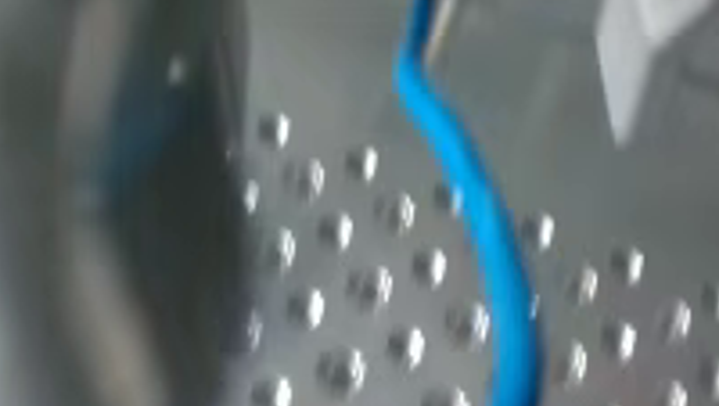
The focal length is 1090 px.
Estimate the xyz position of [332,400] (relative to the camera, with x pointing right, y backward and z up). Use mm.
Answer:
(-5, -203, -36)

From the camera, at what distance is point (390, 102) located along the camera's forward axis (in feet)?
0.886

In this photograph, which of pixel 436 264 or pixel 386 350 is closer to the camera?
pixel 386 350

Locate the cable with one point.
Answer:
(494, 285)

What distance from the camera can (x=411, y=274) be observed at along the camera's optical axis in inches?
9.05

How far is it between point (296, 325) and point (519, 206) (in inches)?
2.67

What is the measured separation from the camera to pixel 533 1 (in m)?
0.320

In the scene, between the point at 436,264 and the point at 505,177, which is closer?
the point at 436,264

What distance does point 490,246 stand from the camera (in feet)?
0.791

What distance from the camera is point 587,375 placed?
8.71 inches

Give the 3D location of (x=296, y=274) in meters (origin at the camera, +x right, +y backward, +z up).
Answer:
(-0.013, -0.222, -0.015)

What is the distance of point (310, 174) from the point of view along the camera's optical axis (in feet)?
0.799

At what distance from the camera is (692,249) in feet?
0.842

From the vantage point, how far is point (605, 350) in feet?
0.746

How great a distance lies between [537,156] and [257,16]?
0.081 m

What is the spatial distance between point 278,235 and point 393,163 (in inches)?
1.53

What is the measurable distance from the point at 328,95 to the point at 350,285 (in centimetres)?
6.1

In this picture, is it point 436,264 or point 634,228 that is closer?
point 436,264
